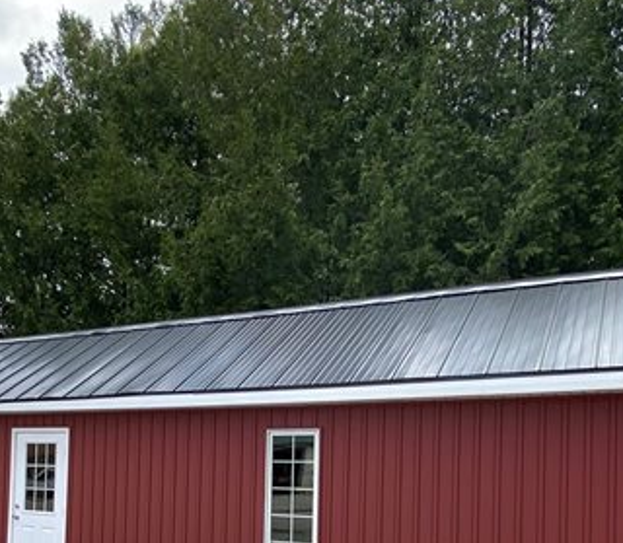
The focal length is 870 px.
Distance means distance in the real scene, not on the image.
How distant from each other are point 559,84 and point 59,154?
1105 centimetres

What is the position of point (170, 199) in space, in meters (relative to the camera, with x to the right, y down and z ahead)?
(-2.85, -1.44, 17.51)

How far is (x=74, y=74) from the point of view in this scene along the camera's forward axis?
20.6 m

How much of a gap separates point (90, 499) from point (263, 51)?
11.5m

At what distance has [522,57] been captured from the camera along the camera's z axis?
16.1m

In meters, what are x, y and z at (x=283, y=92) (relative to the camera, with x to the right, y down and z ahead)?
(-0.58, -3.57, 17.65)

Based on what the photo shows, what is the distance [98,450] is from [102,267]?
9952mm

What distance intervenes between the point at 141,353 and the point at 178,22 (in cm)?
1198

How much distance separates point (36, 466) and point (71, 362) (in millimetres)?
1422

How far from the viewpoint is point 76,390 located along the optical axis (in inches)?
375

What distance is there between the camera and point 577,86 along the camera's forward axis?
569 inches

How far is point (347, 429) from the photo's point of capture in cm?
772

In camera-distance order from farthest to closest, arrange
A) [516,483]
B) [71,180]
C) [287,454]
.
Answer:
[71,180], [287,454], [516,483]

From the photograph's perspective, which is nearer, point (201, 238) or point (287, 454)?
point (287, 454)

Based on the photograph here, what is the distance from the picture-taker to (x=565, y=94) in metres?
14.3

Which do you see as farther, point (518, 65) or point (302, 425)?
point (518, 65)

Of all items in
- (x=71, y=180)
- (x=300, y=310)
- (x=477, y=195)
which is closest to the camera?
(x=300, y=310)

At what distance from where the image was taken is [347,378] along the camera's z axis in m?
7.62

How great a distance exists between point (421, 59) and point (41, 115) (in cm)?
900

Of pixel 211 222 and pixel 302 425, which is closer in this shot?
pixel 302 425

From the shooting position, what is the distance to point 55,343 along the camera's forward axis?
11891 millimetres

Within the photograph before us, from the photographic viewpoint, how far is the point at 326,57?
1764 centimetres

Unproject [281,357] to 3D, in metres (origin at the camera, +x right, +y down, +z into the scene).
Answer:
(-0.31, 0.86, 8.64)
